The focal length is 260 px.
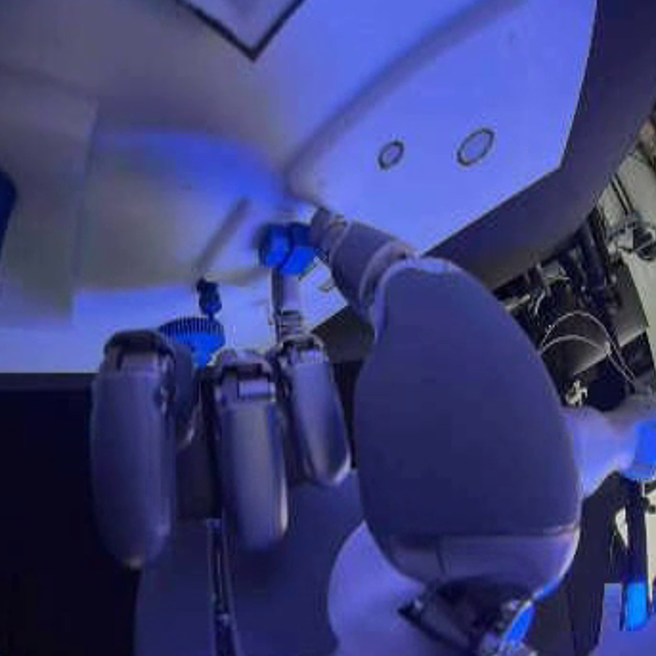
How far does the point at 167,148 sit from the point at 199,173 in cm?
1.6

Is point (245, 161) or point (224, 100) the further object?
point (245, 161)

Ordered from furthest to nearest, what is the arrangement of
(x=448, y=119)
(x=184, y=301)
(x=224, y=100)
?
(x=184, y=301)
(x=448, y=119)
(x=224, y=100)

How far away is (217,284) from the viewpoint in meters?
0.155

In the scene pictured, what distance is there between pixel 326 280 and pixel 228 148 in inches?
4.48

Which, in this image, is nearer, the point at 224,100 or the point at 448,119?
the point at 224,100

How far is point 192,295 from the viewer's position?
0.511 feet

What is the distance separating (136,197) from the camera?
0.082 m

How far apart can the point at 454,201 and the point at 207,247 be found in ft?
0.506

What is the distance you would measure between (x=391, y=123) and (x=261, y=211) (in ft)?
0.217

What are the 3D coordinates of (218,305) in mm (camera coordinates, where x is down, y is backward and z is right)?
(-11, -153, -68)

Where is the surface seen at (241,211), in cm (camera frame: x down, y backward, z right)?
(-4.3, -11.2, -4.0)

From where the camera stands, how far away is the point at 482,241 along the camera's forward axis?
0.806 feet

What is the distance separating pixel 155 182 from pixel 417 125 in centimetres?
10.6

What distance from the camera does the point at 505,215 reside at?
0.204 metres

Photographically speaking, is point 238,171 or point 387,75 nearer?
point 387,75

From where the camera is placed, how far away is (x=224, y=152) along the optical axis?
3.30 inches

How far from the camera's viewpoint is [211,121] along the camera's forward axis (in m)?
0.072

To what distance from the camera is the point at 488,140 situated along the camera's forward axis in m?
0.105

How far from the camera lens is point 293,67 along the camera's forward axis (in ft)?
0.215

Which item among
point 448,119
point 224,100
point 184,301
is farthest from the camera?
point 184,301

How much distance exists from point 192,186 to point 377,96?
7.6cm

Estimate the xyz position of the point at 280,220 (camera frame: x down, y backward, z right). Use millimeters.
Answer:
(-43, -125, -24)
